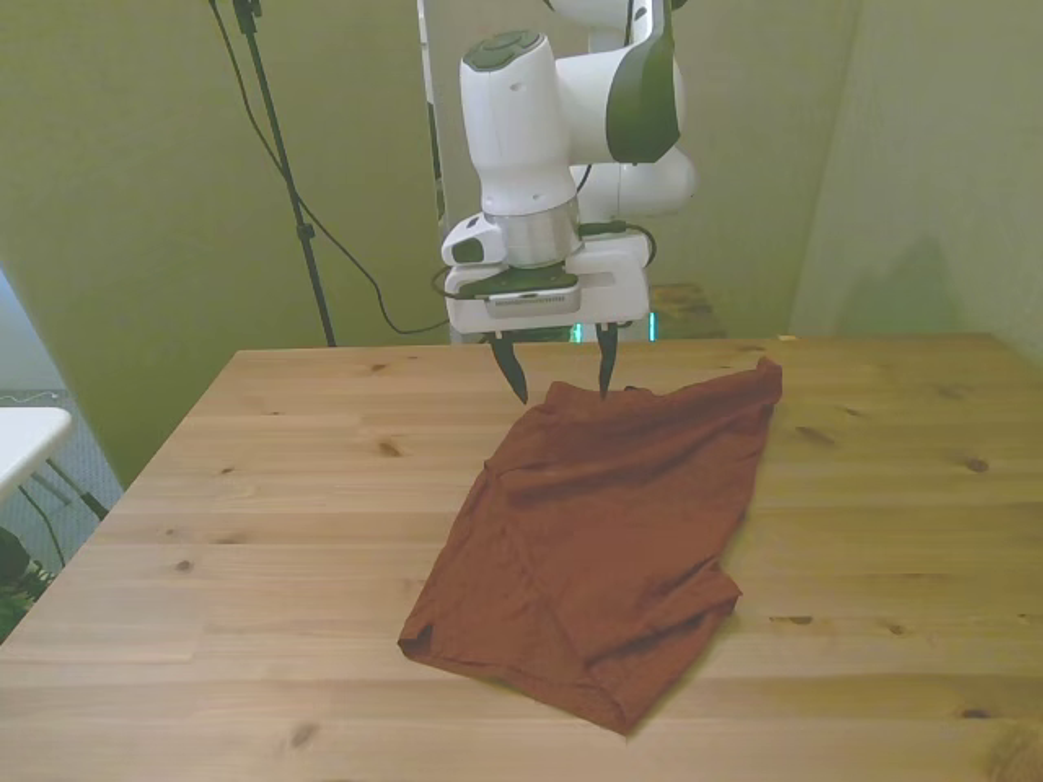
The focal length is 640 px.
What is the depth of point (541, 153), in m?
0.524
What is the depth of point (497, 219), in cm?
56.2
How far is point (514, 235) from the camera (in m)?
0.563
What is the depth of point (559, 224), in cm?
56.2
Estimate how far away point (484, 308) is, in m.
0.639
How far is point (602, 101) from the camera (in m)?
0.554
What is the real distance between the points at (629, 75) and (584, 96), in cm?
4.2
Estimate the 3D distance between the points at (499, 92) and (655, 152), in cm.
16.1
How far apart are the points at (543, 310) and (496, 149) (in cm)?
16.5
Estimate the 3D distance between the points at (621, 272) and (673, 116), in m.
0.139
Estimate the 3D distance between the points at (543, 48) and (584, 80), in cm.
6.6
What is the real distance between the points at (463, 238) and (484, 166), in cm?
7.2
